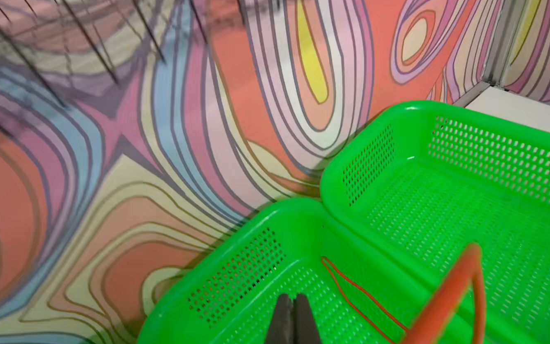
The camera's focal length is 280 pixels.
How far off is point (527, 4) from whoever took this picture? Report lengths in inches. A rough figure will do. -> About 19in from the camera.
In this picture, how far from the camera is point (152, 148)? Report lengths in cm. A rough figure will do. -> I'd say 29cm.
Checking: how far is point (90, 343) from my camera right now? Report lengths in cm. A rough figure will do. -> It's 36cm away.
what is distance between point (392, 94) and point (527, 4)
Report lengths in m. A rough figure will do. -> Estimated: 0.33m.
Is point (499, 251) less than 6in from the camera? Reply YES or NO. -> NO
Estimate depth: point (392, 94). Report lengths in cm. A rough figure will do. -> I'd say 46cm.
